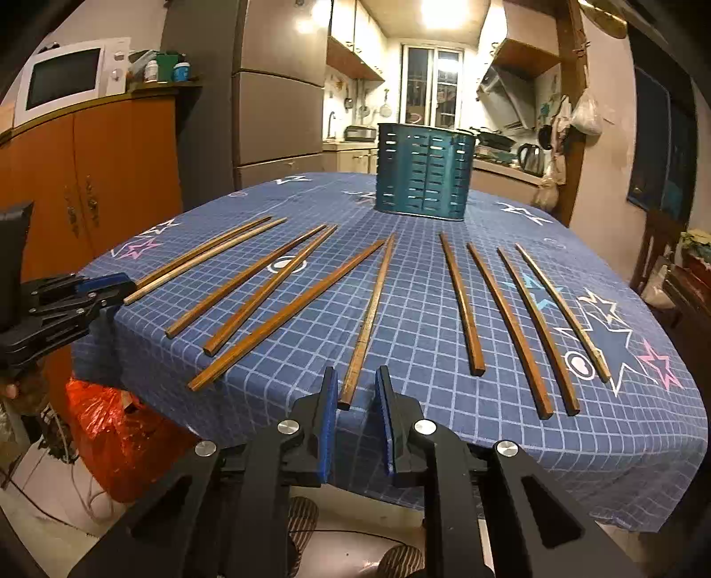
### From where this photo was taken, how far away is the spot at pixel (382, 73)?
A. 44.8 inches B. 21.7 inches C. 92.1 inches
C. 92.1 inches

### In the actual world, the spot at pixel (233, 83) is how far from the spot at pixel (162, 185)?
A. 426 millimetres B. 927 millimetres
A. 426 millimetres

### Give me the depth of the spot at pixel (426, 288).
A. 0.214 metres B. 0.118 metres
A. 0.214 metres

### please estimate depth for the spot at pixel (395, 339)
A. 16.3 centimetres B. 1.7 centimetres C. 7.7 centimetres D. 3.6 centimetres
A. 16.3 centimetres

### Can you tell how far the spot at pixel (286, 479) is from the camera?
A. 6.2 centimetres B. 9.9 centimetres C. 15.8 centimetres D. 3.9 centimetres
A. 6.2 centimetres

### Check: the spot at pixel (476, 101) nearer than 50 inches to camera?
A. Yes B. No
B. No

